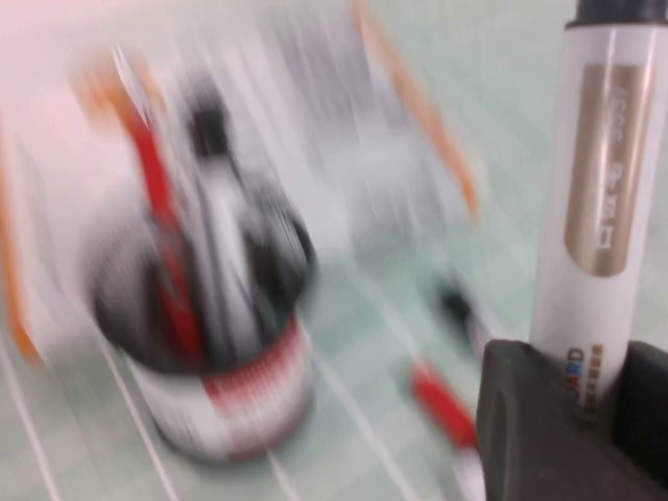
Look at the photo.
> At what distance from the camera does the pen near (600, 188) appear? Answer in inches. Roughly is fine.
4
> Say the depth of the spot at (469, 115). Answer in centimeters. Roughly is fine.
47
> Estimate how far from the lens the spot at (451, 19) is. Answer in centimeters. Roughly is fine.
53
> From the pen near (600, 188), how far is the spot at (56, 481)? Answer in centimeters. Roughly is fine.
29
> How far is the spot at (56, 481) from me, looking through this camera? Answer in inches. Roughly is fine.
12
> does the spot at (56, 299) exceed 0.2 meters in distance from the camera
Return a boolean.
True
